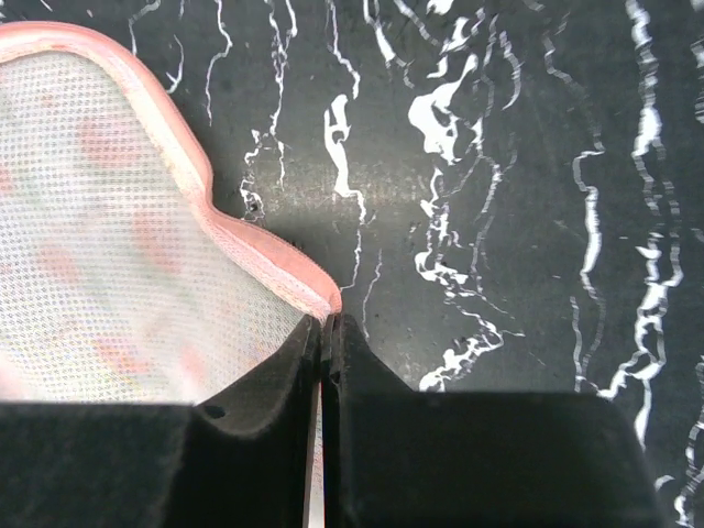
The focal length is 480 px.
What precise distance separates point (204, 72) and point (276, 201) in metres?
0.07

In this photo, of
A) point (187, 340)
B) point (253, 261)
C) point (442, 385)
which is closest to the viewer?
point (253, 261)

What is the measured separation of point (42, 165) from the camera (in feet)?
0.67

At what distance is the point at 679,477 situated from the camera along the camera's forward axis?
291mm

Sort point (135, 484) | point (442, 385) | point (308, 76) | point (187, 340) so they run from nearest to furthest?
1. point (135, 484)
2. point (187, 340)
3. point (308, 76)
4. point (442, 385)

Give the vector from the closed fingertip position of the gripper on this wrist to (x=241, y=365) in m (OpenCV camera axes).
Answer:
(-0.036, 0.022, 0.042)

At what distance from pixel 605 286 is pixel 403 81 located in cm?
16.3

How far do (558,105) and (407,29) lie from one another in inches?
3.65

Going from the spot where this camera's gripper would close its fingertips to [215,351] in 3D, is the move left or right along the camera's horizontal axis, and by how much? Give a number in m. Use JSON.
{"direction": "left", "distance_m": 0.048}

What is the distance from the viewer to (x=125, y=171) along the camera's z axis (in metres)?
0.20

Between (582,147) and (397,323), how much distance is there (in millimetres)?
143

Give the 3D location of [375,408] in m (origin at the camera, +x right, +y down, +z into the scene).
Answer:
(0.002, 0.010, 0.034)

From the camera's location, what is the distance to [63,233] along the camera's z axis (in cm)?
20.8

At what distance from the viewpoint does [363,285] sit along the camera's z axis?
25.6 cm

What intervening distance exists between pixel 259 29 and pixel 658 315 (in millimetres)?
275

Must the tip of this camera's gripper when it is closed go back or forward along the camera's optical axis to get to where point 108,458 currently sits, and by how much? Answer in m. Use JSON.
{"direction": "back", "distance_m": 0.118}

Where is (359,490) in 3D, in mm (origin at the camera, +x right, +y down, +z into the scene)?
(0, 14, 30)

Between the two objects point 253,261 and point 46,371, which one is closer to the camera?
point 253,261

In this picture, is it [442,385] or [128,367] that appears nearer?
[128,367]

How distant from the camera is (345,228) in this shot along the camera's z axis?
0.25 m

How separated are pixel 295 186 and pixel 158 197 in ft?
0.24

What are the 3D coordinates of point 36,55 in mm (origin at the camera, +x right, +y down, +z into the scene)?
(-133, -88, 199)

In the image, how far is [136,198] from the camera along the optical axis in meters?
0.20

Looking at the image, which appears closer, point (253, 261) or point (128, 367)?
point (253, 261)

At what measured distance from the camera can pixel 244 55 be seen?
240mm

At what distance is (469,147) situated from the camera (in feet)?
0.85

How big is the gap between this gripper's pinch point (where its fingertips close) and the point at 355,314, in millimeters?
109
